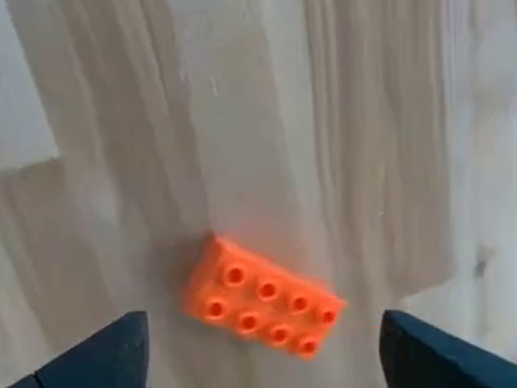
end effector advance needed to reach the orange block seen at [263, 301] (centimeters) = 9.2
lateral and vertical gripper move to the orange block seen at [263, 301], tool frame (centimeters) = 0.5 to the right / 3.9 down
